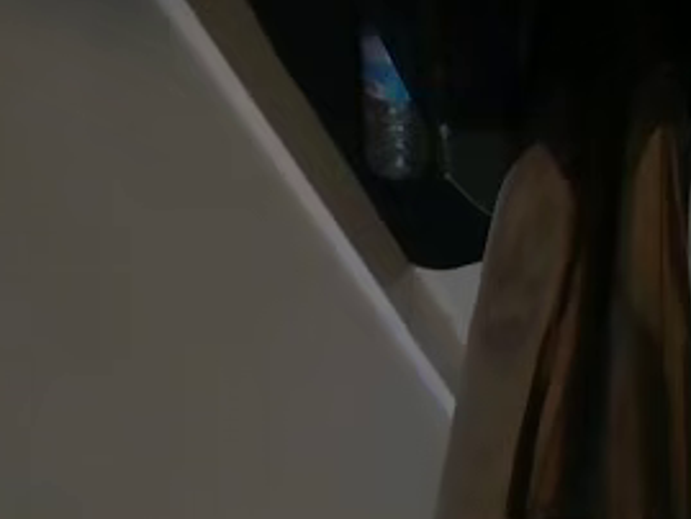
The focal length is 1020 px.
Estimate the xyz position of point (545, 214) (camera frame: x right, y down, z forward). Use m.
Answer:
(0.014, -0.003, 0.069)

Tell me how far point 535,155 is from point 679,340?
1.7 cm

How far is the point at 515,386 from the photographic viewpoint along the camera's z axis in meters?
0.07

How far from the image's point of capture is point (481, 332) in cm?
7.0

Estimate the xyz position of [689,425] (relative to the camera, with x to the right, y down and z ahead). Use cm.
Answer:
(2.3, 1.1, 6.4)

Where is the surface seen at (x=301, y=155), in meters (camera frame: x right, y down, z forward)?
(-0.032, -0.080, 0.814)

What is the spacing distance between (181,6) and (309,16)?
106 millimetres

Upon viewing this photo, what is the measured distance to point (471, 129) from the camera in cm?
8.2

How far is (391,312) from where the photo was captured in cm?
89.2

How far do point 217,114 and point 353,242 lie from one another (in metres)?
0.17

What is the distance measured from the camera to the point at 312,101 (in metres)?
0.83

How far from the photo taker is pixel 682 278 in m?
0.07

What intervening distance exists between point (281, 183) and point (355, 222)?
0.10 meters

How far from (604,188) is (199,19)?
2.237ft

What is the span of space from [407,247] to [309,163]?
15.1cm

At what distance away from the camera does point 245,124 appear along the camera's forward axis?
0.77 metres

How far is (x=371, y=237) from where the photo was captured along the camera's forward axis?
0.89 meters

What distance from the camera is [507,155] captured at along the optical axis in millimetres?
81
